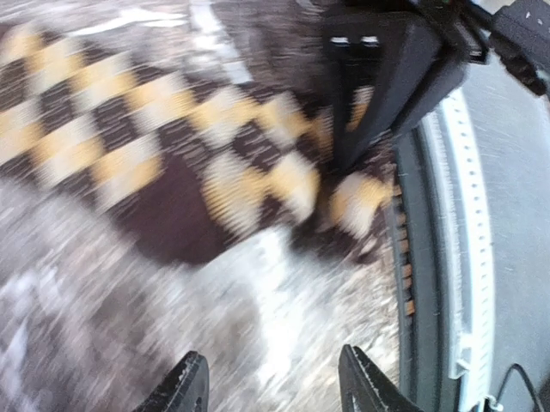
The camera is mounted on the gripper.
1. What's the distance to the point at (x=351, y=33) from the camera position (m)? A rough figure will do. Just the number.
0.12
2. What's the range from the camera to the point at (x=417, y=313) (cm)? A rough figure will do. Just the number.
17
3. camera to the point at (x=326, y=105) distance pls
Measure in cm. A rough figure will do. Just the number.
16
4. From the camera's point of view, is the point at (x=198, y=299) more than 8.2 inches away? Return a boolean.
False
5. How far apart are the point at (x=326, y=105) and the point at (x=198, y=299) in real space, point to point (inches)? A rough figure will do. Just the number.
5
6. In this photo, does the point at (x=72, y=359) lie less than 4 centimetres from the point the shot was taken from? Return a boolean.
False
